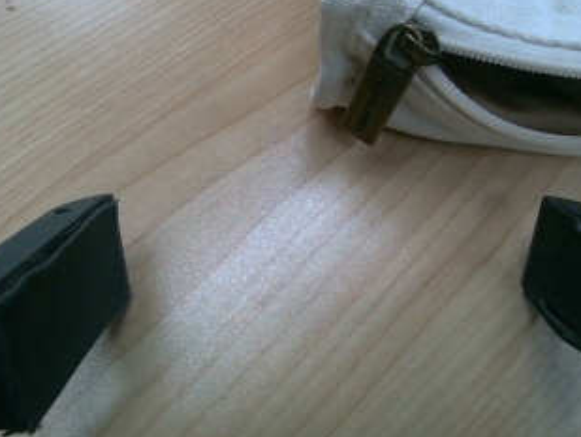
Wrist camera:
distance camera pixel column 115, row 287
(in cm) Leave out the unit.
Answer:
8.1
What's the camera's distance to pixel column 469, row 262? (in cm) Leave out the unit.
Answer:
9.7
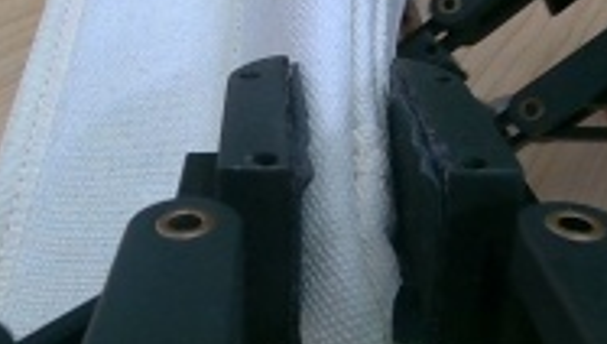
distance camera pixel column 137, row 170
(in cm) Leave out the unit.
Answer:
17.4
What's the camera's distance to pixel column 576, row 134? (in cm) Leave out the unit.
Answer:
15.2
